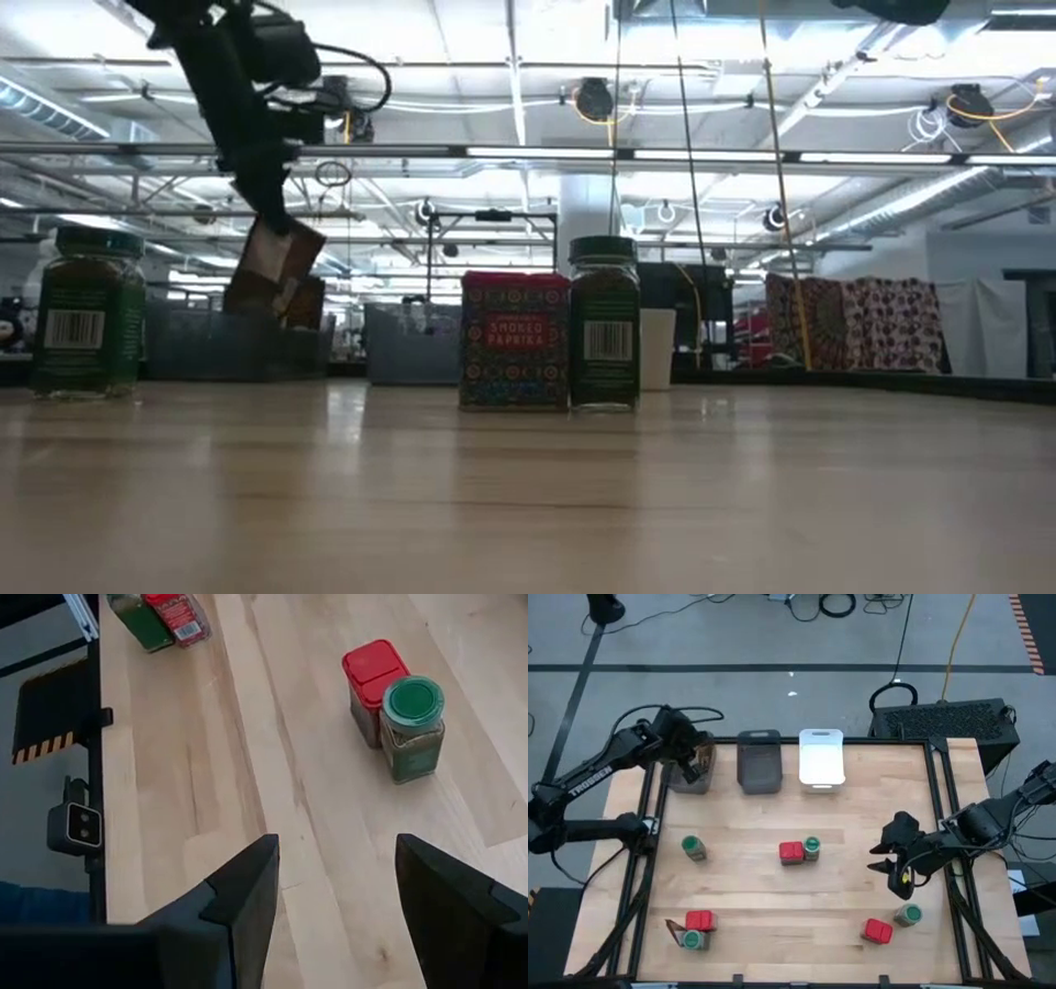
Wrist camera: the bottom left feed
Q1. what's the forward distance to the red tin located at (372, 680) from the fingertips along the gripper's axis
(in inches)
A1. About 9.2in.

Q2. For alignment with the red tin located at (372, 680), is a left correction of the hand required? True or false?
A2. False

